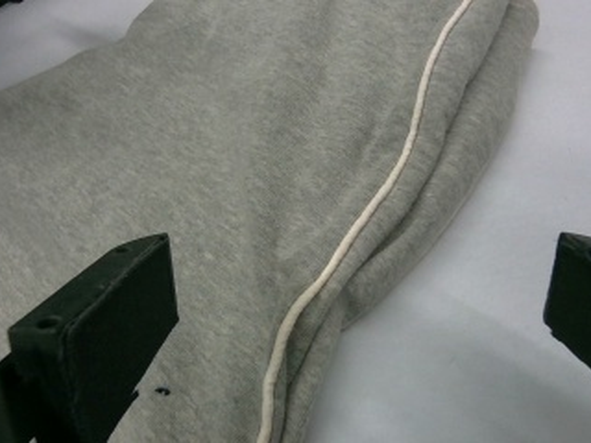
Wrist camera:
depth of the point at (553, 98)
15.9 cm
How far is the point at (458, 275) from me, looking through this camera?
12.9 cm
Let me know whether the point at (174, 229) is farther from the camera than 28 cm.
No
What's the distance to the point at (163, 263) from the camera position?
8.8 cm
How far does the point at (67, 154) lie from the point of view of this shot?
18.9 cm
